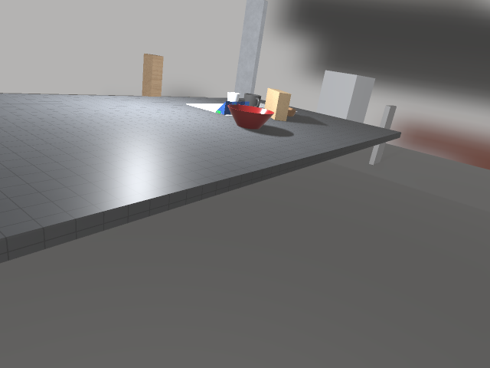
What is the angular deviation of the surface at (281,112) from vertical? Approximately 0 degrees
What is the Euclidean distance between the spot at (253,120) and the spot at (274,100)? Approximately 34.2 cm
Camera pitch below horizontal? Approximately 20 degrees
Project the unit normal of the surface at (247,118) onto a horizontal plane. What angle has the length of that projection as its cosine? Approximately 34 degrees
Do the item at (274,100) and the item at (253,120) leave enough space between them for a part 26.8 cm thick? Nope
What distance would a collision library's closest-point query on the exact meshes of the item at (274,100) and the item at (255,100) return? Approximately 3.0 cm
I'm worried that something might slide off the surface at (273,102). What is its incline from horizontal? Approximately 89 degrees
